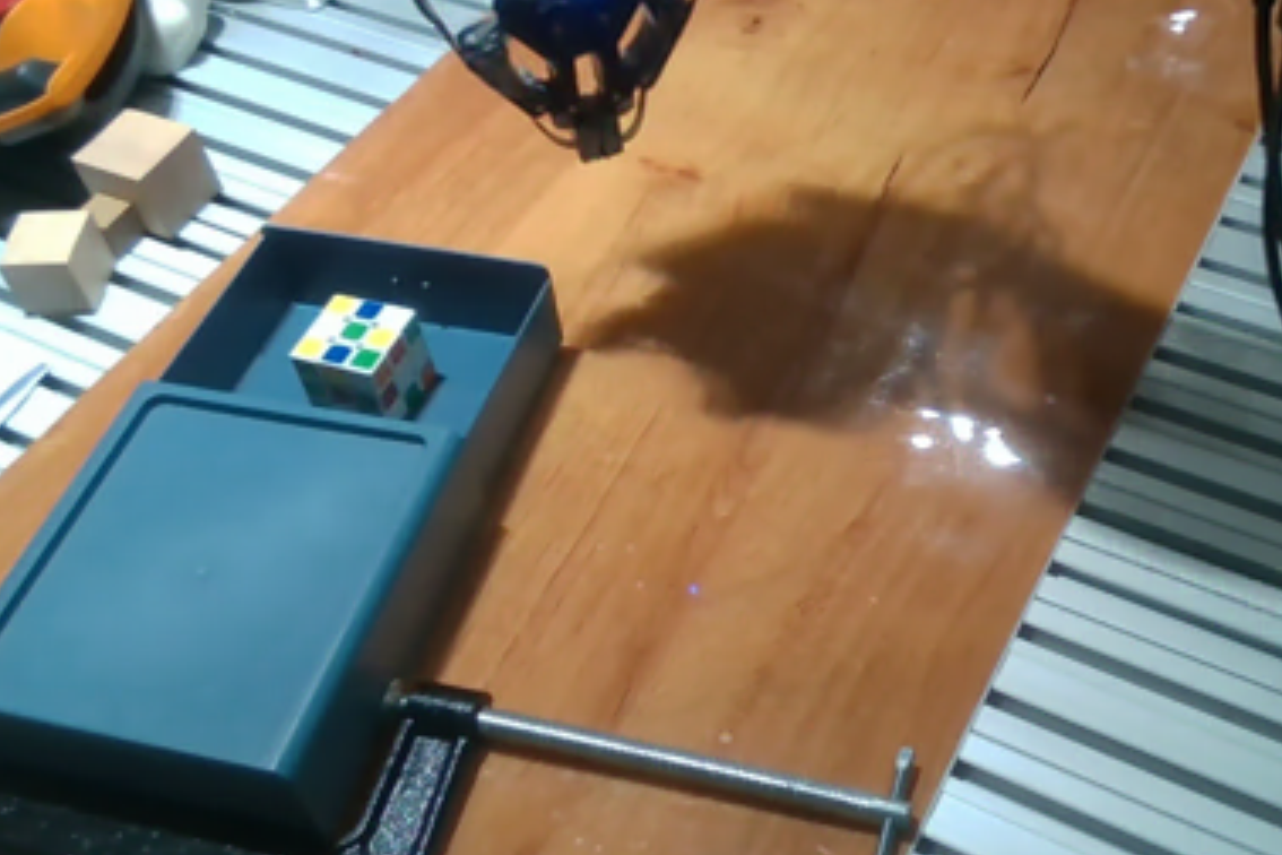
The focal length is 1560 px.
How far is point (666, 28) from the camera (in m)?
0.89
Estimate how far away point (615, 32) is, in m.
0.88
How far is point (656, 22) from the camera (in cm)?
88.0
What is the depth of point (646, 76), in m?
0.90
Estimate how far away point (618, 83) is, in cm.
90.0
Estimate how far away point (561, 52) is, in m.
0.86
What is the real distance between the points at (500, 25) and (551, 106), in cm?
6.6
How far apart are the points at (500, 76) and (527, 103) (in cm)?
2.5
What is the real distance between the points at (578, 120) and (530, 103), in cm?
3.3
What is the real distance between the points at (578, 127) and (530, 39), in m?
0.07
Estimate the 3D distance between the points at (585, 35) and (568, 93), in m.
0.04
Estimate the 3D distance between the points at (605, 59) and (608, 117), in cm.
4.6
